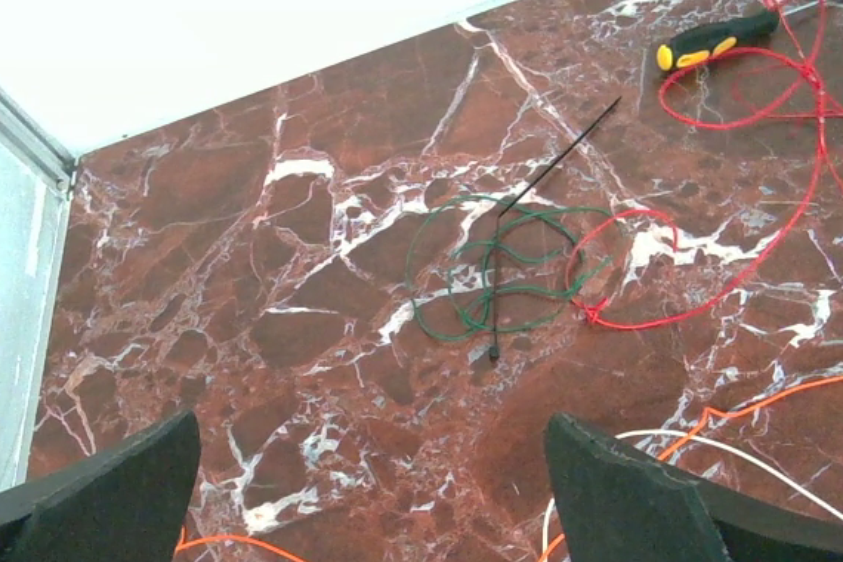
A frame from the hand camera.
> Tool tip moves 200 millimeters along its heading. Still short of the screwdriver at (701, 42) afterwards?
Yes
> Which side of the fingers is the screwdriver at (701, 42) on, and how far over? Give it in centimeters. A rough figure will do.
I'd say 24 centimeters right.
